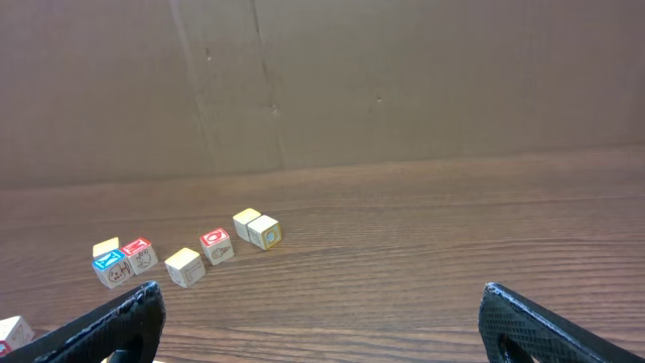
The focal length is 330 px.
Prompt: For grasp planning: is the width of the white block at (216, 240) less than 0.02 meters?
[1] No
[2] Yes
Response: 1

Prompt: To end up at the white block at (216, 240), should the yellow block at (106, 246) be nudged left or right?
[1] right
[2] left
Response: 1

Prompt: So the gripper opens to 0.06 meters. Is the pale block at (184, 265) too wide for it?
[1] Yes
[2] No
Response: 2

